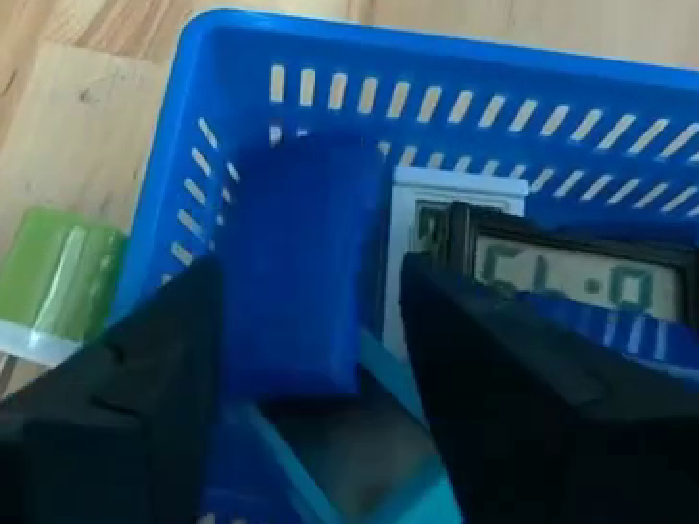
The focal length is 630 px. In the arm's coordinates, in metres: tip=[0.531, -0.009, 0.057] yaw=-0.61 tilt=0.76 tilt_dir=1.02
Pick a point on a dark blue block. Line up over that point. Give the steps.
Dark blue block: pixel (315, 256)
Where the gripper would land: (321, 313)
Gap right in the picture ≈ -0.001 m
Gap up in the picture ≈ 0.014 m
Picture right, in the arm's axes = (cos(yaw), sin(yaw)) = (cos(-0.61), sin(-0.61)) = (0.820, -0.573)
Picture up, in the arm's axes = (-sin(yaw), cos(yaw)) = (0.573, 0.820)
Move = gap right × picture right + gap up × picture up = -0.001 × (0.820, -0.573) + 0.014 × (0.573, 0.820) = (0.007, 0.012) m
New position = tip + move = (0.531, -0.009) + (0.007, 0.012) = (0.538, 0.003) m
Length of the move = √(0.007² + 0.012²) = 0.014 m
Lined up before moving (within 0.02 m)? 0.014 < 0.02, so yes
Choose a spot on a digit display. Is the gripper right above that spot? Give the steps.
Digit display: pixel (557, 281)
Where the gripper would land: (321, 313)
Gap right in the picture ≈ 0.054 m
Gap up in the picture ≈ 0.008 m
Picture right, in the arm's axes = (cos(yaw), sin(yaw)) = (cos(-0.61), sin(-0.61)) = (0.820, -0.573)
Picture up, in the arm's axes = (-sin(yaw), cos(yaw)) = (0.573, 0.820)
Move = gap right × picture right + gap up × picture up = 0.054 × (0.820, -0.573) + 0.008 × (0.573, 0.820) = (0.049, -0.024) m
New position = tip + move = (0.531, -0.009) + (0.049, -0.024) = (0.580, -0.033) m
Length of the move = √(0.049² + (-0.024)²) = 0.055 m
Lined up (within 0.02 m)? 0.055 ≥ 0.02, so no
